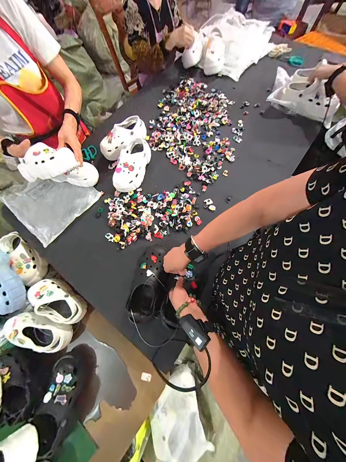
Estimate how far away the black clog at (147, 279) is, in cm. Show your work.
Edges: (159, 245), (138, 323)
True size ≈ 28.4 cm
Apparent size = sqrt((159 - 138)^2 + (323 - 245)^2) = 81 px
Focal length ≈ 160 px
Depth = focal length * true size / apparent size = 160 * 28.4 / 81 = 56.1 cm
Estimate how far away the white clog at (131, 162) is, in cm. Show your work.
Edges: (141, 138), (122, 192)
True size ≈ 26.5 cm
Apparent size = sqrt((141 - 122)^2 + (192 - 138)^2) = 57 px
Depth = focal length * true size / apparent size = 160 * 26.5 / 57 = 74.4 cm
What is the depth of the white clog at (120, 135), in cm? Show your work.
Edges: (101, 153), (143, 121)
True size ≈ 25.8 cm
Apparent size = sqrt((143 - 101)^2 + (153 - 121)^2) = 53 px
Depth = focal length * true size / apparent size = 160 * 25.8 / 53 = 77.9 cm
